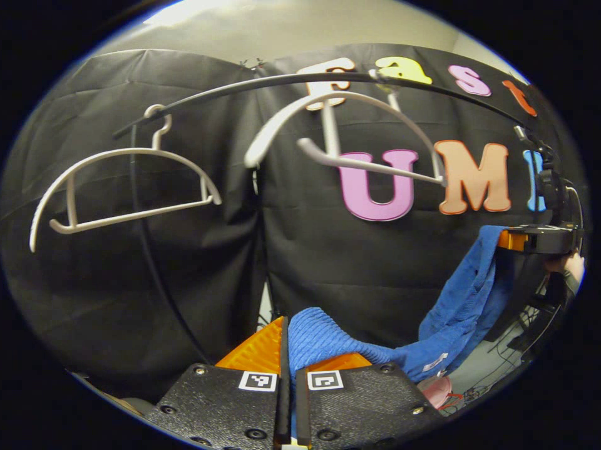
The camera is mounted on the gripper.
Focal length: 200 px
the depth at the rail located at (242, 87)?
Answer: 191 mm
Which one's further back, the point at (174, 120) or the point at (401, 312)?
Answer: the point at (401, 312)
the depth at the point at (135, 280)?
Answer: 366 mm
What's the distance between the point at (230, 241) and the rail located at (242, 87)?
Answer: 578 mm
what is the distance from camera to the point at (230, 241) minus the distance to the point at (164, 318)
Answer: 256 mm
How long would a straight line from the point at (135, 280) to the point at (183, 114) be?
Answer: 622 mm
